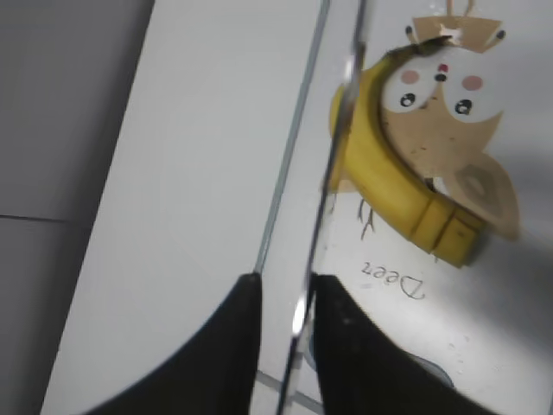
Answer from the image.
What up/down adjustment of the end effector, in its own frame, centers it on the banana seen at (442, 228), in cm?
It's 4.1 centimetres down in the gripper's frame.

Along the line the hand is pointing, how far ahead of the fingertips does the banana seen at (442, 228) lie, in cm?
About 14.0 centimetres along the axis.

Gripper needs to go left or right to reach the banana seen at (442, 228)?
For the banana seen at (442, 228), it's right.

